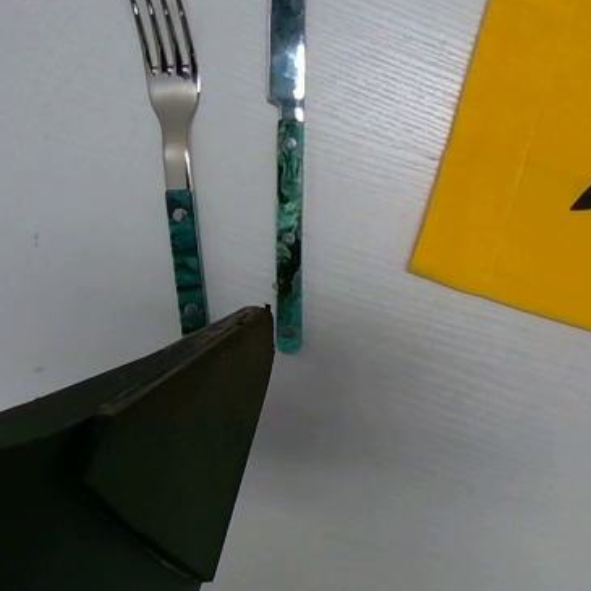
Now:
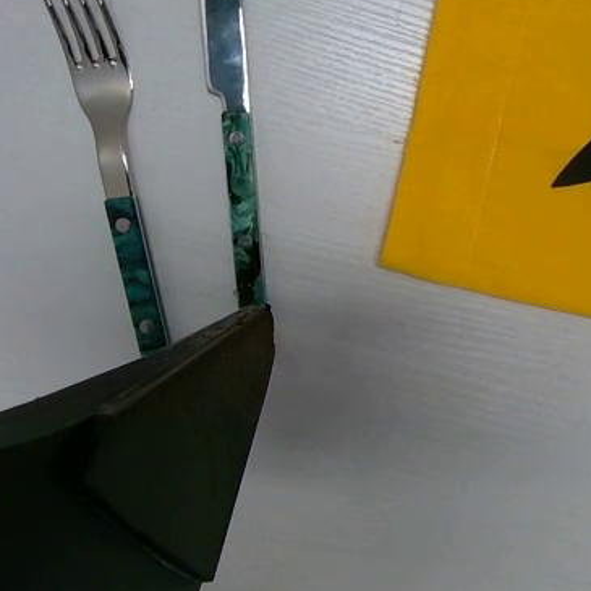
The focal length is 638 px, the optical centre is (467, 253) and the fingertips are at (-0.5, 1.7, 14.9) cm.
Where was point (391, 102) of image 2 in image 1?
[430, 123]
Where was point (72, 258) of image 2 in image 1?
[129, 244]
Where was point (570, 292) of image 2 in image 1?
[582, 308]
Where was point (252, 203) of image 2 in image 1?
[298, 203]
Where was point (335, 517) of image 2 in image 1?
[344, 515]
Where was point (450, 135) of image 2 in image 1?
[482, 155]
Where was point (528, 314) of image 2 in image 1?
[542, 327]
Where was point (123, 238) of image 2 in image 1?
[178, 227]
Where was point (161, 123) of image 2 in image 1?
[222, 128]
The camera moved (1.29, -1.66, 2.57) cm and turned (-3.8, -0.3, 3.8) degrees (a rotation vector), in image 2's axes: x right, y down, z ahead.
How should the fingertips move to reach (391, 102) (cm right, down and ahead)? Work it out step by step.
Same point in image 1: (430, 123)
Lens distortion: small
With the camera's turn undone = (430, 123) rotated by (3.8, 0.3, -3.8) degrees = (423, 81)
Disparity in x = 423 − 391 = 32 px
Pixels from centre = 423 − 467 = -44 px
Depth = (focal length × move right − pixels from centre × move ahead) ÷ disparity = (638 × 1.29 − (-44) × 2.57) ÷ 32 = (823.02 − (-113.08)) ÷ 32 = 936.1 ÷ 32 = 29.3 cm
Right of the camera = (x − centre x) × depth ÷ focal length = (391 − 467) × 29.3 ÷ 638 = -3.5 cm
Down from the camera = (y − centre y) × depth ÷ focal length = (102 − 253) × 29.3 ÷ 638 = -6.9 cm
Offset = (right, down, depth) − fingertips = (-3.5, -6.9, 29.3) − (-0.5, 1.7, 14.9) = (-3.0, -8.6, 14.4) cm
Between the fingers? no
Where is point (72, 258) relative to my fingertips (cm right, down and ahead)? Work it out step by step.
Same point in image 1: (129, 244)
Lens distortion: small
With the camera's turn undone = (129, 244) rotated by (3.8, 0.3, -3.8) degrees = (131, 224)
Disparity in x = 131 − 72 = 59 px
Pixels from centre = 131 − 467 = -336 px
Depth = (focal length × move right − pixels from centre × move ahead) ÷ disparity = (638 × 1.29 − (-336) × 2.57) ÷ 59 = (823.02 − (-863.52)) ÷ 59 = 1686.54 ÷ 59 = 28.6 cm
Right of the camera ≈ -17.9 cm
Down from the camera ≈ 0.2 cm
Offset = (right, down, depth) − fingertips = (-17.9, 0.2, 28.6) − (-0.5, 1.7, 14.9) = (-17.4, -1.5, 13.7) cm
Between the fingers? no
